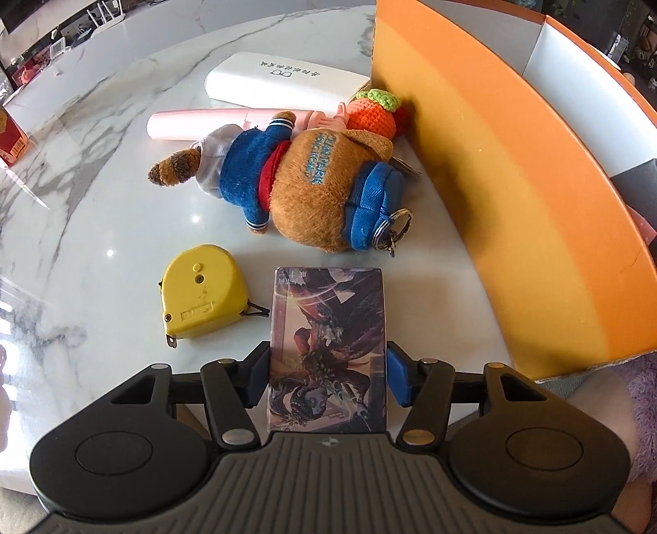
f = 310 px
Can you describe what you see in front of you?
A marble-patterned table holds an illustrated card box between my black gripper fingers, with a yellow tape measure, a plush keychain, a pink tube and a white case behind it, and a large orange box on the right.
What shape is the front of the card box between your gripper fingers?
An upright rectangle
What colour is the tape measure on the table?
The tape measure is yellow.
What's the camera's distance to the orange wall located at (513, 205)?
Approximately 0.122m.
